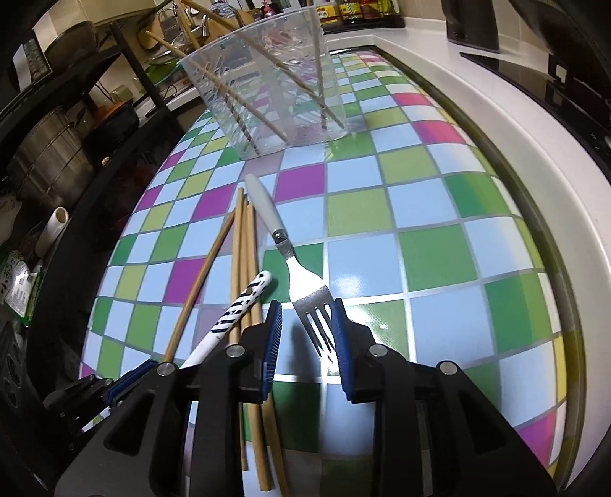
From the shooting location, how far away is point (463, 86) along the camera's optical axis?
0.166m

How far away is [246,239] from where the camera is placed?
192mm

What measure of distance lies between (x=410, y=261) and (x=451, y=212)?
53 mm

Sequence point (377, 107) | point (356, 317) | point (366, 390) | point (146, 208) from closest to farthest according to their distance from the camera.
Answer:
point (366, 390)
point (356, 317)
point (377, 107)
point (146, 208)

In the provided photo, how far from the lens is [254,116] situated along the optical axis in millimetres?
229

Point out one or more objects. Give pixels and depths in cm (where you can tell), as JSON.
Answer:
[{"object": "tines", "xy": [319, 325], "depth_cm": 13.4}, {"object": "clear utensil holder", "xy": [267, 92]}]

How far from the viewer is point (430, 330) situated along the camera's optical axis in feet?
0.372

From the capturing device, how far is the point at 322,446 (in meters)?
0.095

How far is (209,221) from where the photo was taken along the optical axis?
0.225 m

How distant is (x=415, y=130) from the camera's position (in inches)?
8.15

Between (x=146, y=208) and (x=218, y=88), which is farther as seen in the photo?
(x=146, y=208)

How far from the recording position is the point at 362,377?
6.7cm

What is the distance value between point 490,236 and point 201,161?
1.198 feet

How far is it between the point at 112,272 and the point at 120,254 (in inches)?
1.10

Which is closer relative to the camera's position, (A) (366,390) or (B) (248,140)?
(A) (366,390)

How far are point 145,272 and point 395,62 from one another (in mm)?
608

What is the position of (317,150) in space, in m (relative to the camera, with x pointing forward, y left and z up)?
(0.239, -0.014, 0.109)

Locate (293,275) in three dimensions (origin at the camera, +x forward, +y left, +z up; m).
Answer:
(0.157, 0.008, -0.016)
